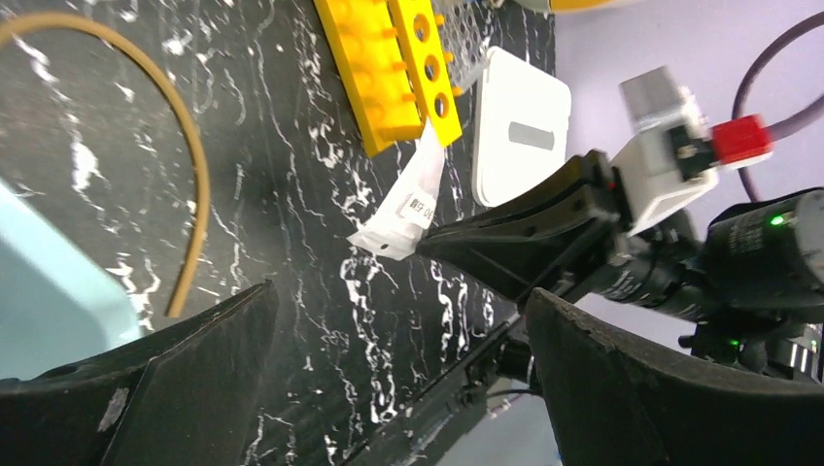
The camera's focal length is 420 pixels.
Input: Work out how far left or right the white packet @ (390, 233) is from the claw. Reply in plain English.
Output: Estimate: 0.7 centimeters to the left.
Input: Distance, please: fingertips to the amber rubber tube @ (21, 24). Reply in plain English.
Output: Approximately 25.5 centimeters.
Input: Give the along-axis distance from the fingertip plane to the white packet @ (390, 233). Reply in plain English.
Output: 9.1 centimeters more.
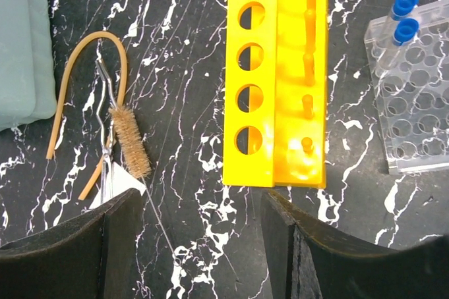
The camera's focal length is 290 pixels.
Input: Work out how far left or right the white card @ (120, 180) is from the claw. Reply in plain English.
Output: Estimate: 10.7 centimeters to the left.
Input: Distance, please: fingertips to the blue cap @ (407, 26). Reply in plain English.
Output: Approximately 17.9 centimeters.
Input: Give the along-axis distance from the fingertip plane to the white card @ (120, 180). Reply in plain English.
Output: 13.1 centimeters more.
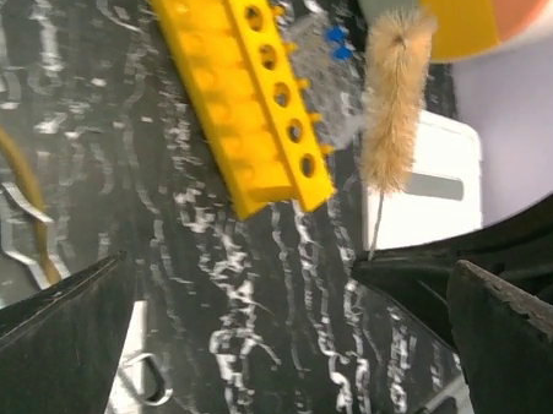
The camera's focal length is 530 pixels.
Input: Work out how far left or right the tan bristle brush @ (402, 30) is from the claw. Reply in plain English.
Output: Estimate: 4.5 centimeters to the right.
Input: Give the along-axis distance from the fingertip plane to the tan bristle brush @ (402, 30). Reply in plain English.
Output: 10.2 centimeters more.
